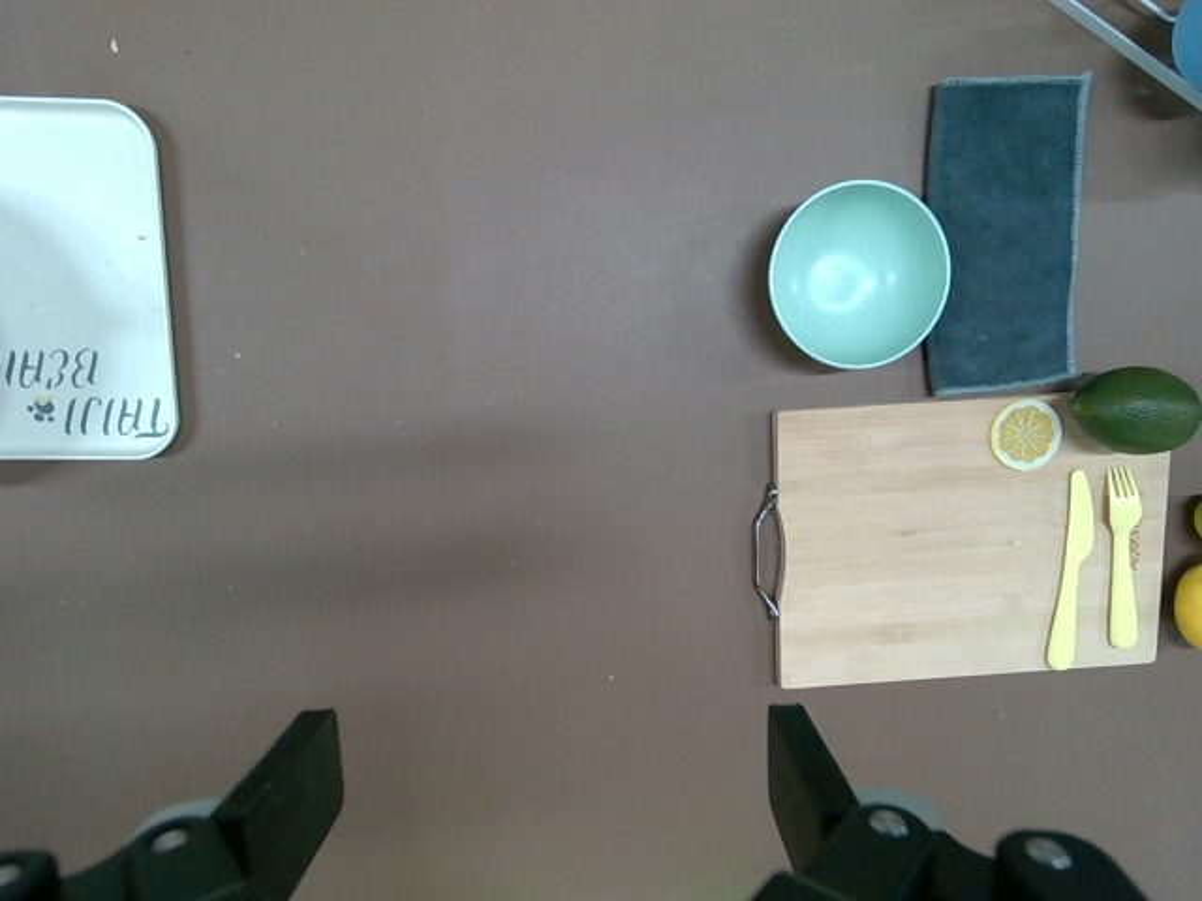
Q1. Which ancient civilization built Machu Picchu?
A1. The Inca

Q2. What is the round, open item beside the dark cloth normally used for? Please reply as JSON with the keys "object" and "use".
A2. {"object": "bowl", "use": "holding or serving food"}

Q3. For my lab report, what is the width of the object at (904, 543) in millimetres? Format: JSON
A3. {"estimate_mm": 323}

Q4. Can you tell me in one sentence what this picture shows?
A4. A robot gripper's black fingers reach over a brown surface holding a white tray, a mint-green bowl, a dark folded cloth, and a wooden board with fruit and yellow cutlery.

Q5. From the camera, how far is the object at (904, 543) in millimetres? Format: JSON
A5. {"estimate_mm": 593}

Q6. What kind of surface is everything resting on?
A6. A plain brown tabletop

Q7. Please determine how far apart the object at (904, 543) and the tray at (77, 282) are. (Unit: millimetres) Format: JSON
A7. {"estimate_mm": 681}

